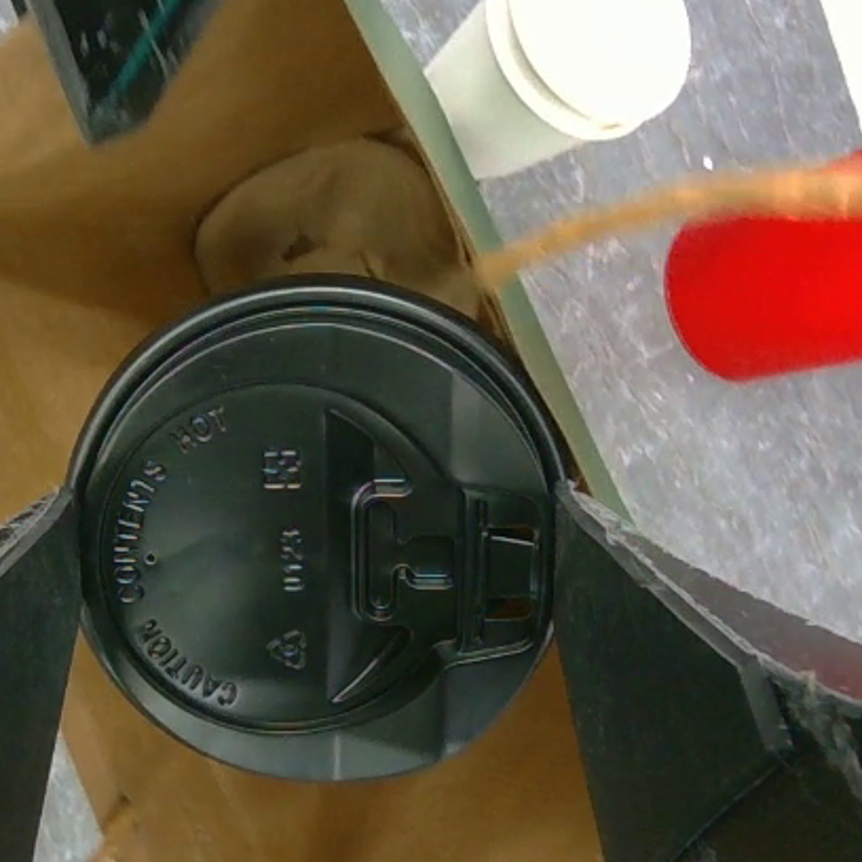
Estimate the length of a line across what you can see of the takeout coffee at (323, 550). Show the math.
Actual size ≈ 8.1 cm
Edges: (298, 280), (346, 781)
Apparent size = √((346 − 298)² + (781 − 280)²) = 503 px
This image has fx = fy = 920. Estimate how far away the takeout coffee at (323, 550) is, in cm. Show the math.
Distance = focal length × actual size / apparent size = 920 × 8.1 / 503 = 14.8 cm
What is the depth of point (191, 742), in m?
0.150
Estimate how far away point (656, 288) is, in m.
0.529
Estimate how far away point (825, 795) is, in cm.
6.6
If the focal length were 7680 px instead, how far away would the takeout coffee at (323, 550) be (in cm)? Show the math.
Distance = focal length × actual size / apparent size = 7680 × 8.1 / 503 = 123.7 cm
